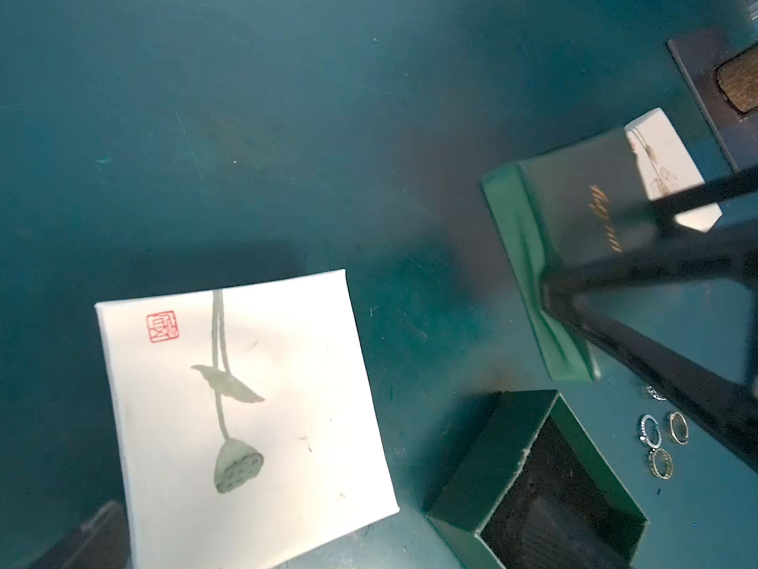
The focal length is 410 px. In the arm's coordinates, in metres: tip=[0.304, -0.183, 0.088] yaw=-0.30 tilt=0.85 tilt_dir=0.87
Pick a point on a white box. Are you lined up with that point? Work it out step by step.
White box: pixel (234, 502)
Spot straight below the gripper: (277, 471)
Offset right in the picture: about -0.013 m
Offset up in the picture: about -0.007 m
Picture right, in the arm's axes = (cos(yaw), sin(yaw)) = (cos(-0.30), sin(-0.30)) = (0.955, -0.296)
Picture up, in the arm's axes = (-sin(yaw), cos(yaw)) = (0.296, 0.955)
Move = offset right * picture right + offset up * picture up = -0.013 * (0.955, -0.296) + (-0.007) * (0.296, 0.955) = (-0.014, -0.003) m
Target = tip + move = (0.304, -0.183) + (-0.014, -0.003) = (0.290, -0.186) m
Distance to move = sqrt((-0.014)^2 + (-0.003)^2) = 0.014 m
Lined up (within 0.02 m)? 0.014 < 0.02, so yes
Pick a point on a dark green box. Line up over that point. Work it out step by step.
Dark green box: pixel (487, 472)
Spot straight below the gripper: (277, 471)
Offset right in the picture: about 0.102 m
Offset up in the picture: about -0.009 m
Picture right, in the arm's axes = (cos(yaw), sin(yaw)) = (cos(-0.30), sin(-0.30)) = (0.955, -0.296)
Picture up, in the arm's axes = (-sin(yaw), cos(yaw)) = (0.296, 0.955)
Move = offset right * picture right + offset up * picture up = 0.102 * (0.955, -0.296) + (-0.009) * (0.296, 0.955) = (0.095, -0.039) m
Target = tip + move = (0.304, -0.183) + (0.095, -0.039) = (0.399, -0.222) m
Distance to move = sqrt(0.095^2 + (-0.039)^2) = 0.103 m
Lined up to begin with (within 0.02 m)? 0.103 >= 0.02, so no
